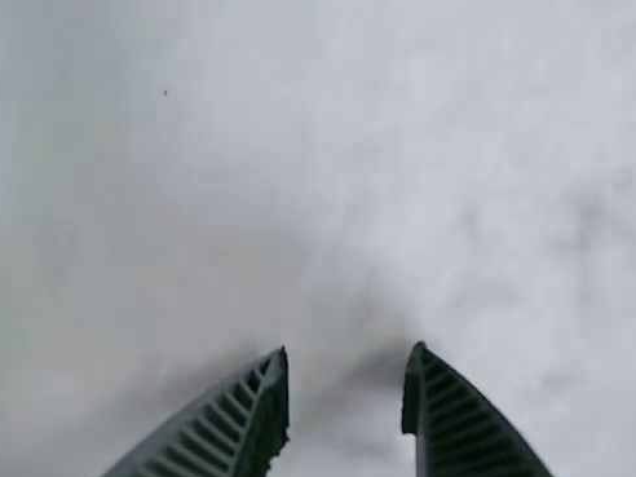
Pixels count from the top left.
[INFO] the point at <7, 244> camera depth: 13.6 centimeters.
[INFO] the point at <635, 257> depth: 12.4 centimeters.
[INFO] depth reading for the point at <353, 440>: 12.8 centimeters.
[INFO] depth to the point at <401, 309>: 12.8 centimeters.
